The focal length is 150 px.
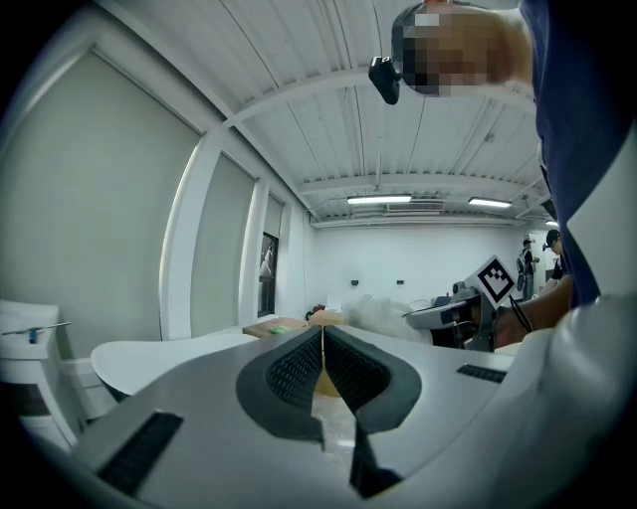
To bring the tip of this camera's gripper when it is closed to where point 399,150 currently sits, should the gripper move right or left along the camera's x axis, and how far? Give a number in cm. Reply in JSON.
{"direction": "right", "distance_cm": 111.2}

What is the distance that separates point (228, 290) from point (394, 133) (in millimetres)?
2802

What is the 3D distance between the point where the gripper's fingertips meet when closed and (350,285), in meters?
3.78

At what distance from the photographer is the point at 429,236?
3371 mm

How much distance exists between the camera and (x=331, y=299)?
3.45 metres

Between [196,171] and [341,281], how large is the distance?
3562 mm

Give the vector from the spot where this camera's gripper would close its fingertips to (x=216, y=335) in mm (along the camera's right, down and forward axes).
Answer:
(-1012, 741, 1067)

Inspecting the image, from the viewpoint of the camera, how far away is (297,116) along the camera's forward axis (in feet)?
4.40

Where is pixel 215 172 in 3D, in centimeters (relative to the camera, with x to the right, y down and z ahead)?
(-117.0, -91.1, 135.8)

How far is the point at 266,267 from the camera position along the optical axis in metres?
2.65

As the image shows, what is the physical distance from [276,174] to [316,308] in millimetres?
3020

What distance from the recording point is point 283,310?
100.07 inches

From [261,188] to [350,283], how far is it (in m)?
2.94

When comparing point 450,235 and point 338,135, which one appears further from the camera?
point 450,235

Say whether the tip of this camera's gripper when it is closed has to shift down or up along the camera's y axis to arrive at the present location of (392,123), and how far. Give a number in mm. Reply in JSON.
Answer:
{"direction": "up", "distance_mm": 1578}

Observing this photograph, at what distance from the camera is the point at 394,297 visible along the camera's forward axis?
133.46 inches

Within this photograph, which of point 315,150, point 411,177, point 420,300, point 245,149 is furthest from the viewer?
point 420,300

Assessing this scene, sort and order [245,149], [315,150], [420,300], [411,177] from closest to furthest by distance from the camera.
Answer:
[245,149]
[315,150]
[411,177]
[420,300]

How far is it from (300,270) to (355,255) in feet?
5.02

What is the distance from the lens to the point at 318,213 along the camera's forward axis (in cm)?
387.4

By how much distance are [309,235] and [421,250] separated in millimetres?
2881

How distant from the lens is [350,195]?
122.07 inches

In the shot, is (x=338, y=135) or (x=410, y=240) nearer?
(x=338, y=135)

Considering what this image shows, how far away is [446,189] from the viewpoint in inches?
94.70

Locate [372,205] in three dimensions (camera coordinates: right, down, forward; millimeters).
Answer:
(1266, -1173, 3426)

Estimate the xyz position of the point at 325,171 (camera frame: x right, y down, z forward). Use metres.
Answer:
(0.096, -1.396, 2.355)
